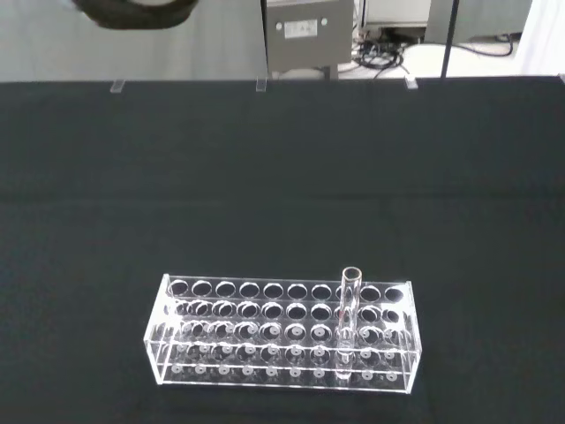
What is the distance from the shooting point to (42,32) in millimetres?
1432

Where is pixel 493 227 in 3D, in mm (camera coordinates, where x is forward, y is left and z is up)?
(696, -267, -19)

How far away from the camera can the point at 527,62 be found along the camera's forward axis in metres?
1.619

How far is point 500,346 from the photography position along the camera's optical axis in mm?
564

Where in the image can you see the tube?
[349, 310]

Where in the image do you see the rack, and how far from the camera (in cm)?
[282, 339], 50.7 cm

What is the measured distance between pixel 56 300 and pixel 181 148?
308 mm

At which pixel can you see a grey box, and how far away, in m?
(308, 30), 1.898 m

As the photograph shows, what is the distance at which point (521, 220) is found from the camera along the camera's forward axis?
0.705 meters

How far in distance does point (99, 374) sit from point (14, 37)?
47.65 inches

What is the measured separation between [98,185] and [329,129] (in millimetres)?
363

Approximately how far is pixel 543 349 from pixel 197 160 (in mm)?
517

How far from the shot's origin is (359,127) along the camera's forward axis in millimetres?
868

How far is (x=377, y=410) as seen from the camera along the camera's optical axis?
20.20 inches

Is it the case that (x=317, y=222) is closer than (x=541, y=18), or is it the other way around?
(x=317, y=222)

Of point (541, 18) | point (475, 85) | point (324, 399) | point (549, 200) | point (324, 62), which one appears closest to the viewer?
point (324, 399)

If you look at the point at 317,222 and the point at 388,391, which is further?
the point at 317,222

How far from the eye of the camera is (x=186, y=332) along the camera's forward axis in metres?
0.529

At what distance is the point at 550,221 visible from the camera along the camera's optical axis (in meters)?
0.703

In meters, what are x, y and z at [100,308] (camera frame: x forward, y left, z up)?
(0.606, 0.207, -0.107)
